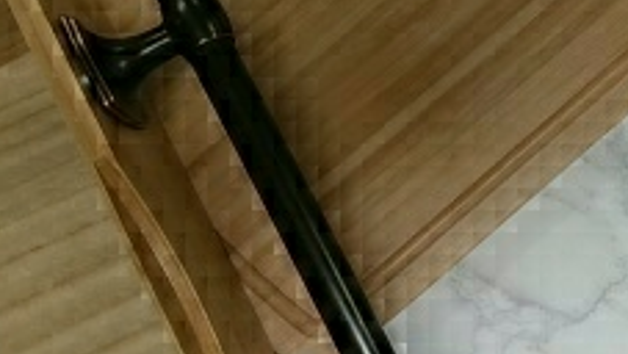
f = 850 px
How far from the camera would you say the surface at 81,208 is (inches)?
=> roughly 18.1 in
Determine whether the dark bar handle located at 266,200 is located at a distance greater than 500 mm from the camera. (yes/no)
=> no
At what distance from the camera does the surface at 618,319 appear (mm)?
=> roughly 425 mm
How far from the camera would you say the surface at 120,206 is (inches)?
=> roughly 14.4 in
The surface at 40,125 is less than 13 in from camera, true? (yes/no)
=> no
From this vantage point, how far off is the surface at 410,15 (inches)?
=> roughly 17.6 in
